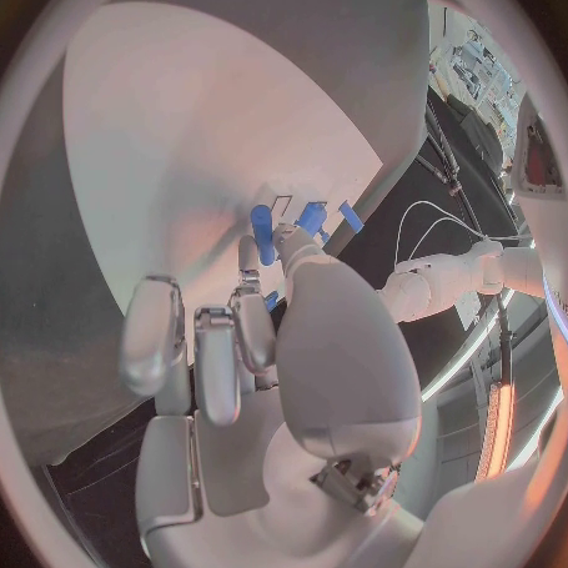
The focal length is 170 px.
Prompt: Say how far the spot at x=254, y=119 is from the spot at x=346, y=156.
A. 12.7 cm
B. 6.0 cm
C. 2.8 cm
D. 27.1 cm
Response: A

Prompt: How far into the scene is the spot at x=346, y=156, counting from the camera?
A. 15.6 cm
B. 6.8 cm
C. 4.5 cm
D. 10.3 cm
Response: A

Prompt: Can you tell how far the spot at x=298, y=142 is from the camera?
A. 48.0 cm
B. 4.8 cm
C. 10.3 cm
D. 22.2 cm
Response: C

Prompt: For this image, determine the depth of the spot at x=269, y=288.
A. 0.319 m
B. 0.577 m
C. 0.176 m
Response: A

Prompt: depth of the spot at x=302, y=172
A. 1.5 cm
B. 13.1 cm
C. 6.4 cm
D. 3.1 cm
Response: B

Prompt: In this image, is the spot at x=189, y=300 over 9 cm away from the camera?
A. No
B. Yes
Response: B

